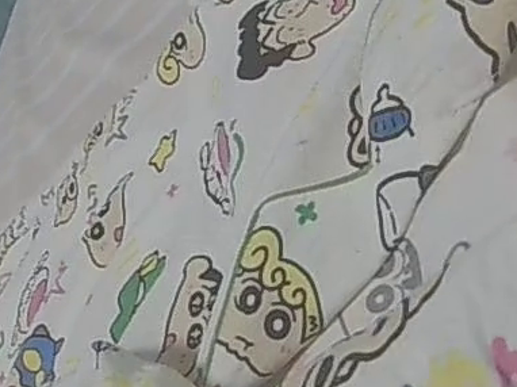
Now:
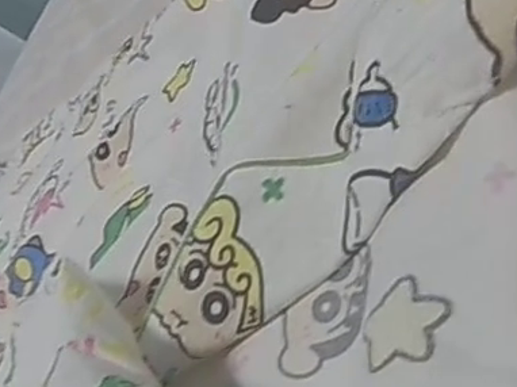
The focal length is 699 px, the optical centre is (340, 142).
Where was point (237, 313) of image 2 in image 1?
[298, 324]
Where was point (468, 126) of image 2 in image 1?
[478, 118]
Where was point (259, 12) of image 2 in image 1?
[244, 71]
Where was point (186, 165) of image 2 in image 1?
[195, 222]
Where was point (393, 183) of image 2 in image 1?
[420, 179]
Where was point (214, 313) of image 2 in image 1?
[277, 329]
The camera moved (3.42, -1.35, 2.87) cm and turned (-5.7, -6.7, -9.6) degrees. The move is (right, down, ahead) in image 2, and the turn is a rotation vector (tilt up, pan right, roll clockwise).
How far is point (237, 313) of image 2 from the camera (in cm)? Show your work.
Match in image 1: (298, 324)
Lens distortion: small
Without the rotation = (298, 324) rotated by (5.7, 6.7, 9.6) degrees = (356, 249)
Parallax in x = 356 − 237 = 119 px
Pixels from centre = 356 − 340 = 16 px
Depth = (focal length × move right − pixels from centre × move ahead) ÷ parallax = (699 × 3.42 − 16 × 2.87) ÷ 119 = (2390.58 − 45.92) ÷ 119 = 2344.66 ÷ 119 = 19.7 cm
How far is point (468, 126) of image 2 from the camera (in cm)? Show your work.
Match in image 1: (478, 118)
Lens distortion: small
Without the rotation = (478, 118) rotated by (5.7, 6.7, 9.6) degrees = (574, 78)
Parallax in x = 574 − 468 = 106 px
Pixels from centre = 574 − 340 = 234 px
Depth = (focal length × move right − pixels from centre × move ahead) ÷ parallax = (699 × 3.42 − 234 × 2.87) ÷ 106 = (2390.58 − 671.58) ÷ 106 = 1719 ÷ 106 = 16.2 cm
